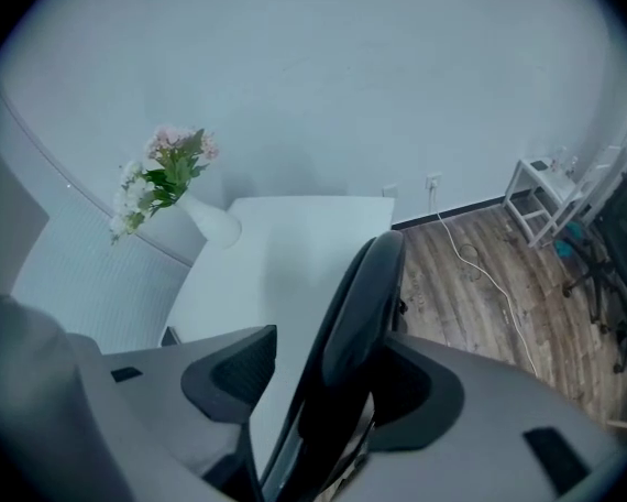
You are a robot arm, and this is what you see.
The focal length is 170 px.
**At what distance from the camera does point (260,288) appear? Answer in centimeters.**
36.2 centimeters

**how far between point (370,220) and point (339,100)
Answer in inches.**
19.9 inches

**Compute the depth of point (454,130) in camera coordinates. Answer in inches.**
19.8 inches

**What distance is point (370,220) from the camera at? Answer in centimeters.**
33.8 centimeters

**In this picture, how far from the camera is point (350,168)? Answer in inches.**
28.6 inches

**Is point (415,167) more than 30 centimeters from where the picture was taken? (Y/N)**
Y

